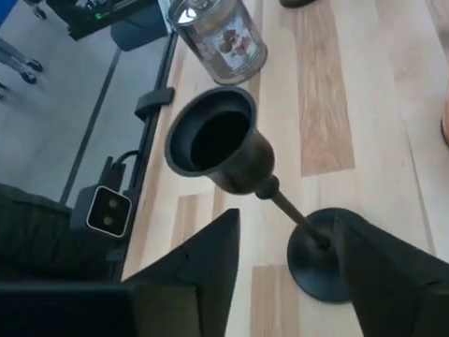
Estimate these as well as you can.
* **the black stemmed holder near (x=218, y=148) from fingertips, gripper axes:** Left 1.0 inches, up 1.0 inches, forward 0.3 inches.
